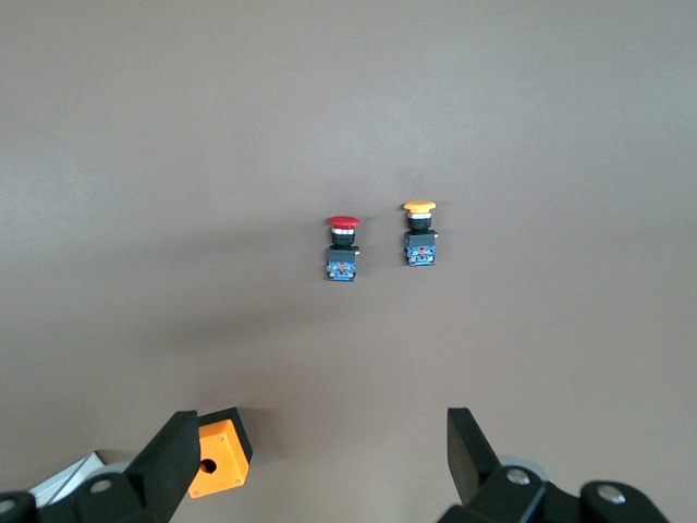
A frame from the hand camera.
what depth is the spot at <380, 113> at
20.1 in

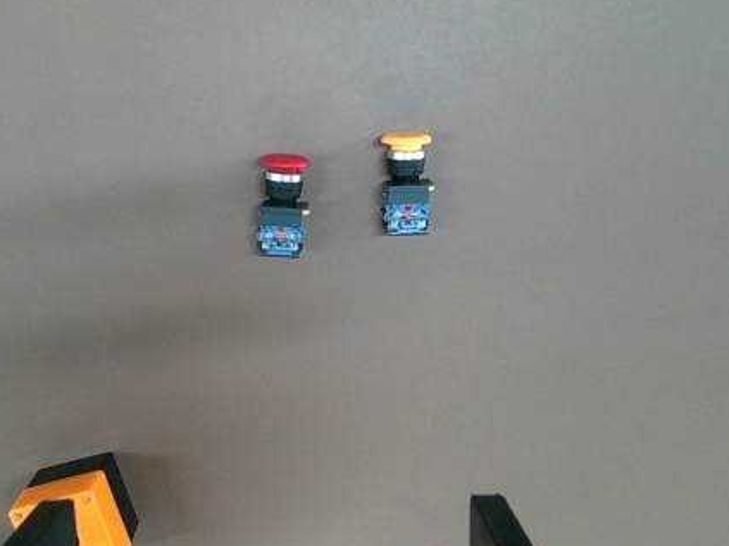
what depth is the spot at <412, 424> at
23.3 in

